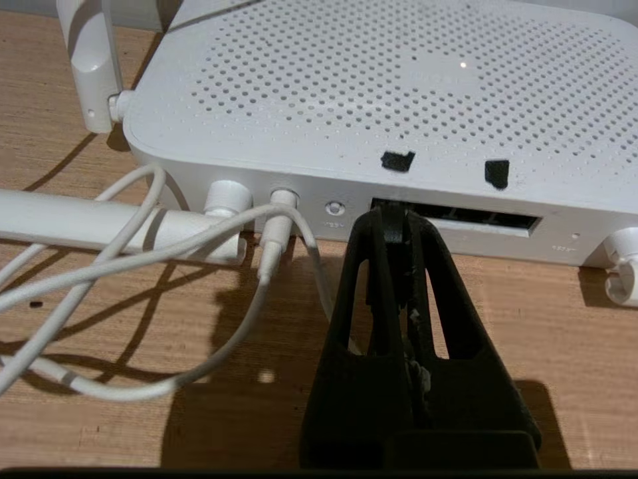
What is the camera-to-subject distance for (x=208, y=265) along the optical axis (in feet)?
0.484

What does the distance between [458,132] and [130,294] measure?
0.117m

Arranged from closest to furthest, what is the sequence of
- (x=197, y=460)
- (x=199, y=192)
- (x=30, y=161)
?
1. (x=197, y=460)
2. (x=199, y=192)
3. (x=30, y=161)

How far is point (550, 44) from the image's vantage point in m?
0.164

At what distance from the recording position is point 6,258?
0.479 ft

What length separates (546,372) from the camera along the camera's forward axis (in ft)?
0.426

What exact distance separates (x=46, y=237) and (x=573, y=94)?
178mm

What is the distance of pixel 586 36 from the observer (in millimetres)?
169

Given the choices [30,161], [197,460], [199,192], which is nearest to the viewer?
[197,460]

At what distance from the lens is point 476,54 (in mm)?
158

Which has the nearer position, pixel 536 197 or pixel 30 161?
pixel 536 197

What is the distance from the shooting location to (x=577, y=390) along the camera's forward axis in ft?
0.416

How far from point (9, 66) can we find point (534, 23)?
22.7 cm

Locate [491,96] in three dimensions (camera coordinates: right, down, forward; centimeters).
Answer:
(6.1, -5.1, 14.7)

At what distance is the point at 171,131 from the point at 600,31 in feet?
0.580

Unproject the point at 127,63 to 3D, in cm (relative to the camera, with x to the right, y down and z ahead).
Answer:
(-8.7, -8.0, 20.4)

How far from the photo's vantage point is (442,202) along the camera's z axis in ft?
0.424

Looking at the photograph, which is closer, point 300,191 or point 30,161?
point 300,191

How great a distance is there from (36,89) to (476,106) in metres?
0.181

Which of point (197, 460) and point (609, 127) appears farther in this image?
point (609, 127)

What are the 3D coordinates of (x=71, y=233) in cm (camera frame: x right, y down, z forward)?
(-6.8, -0.2, 12.4)

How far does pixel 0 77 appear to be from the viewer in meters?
0.194
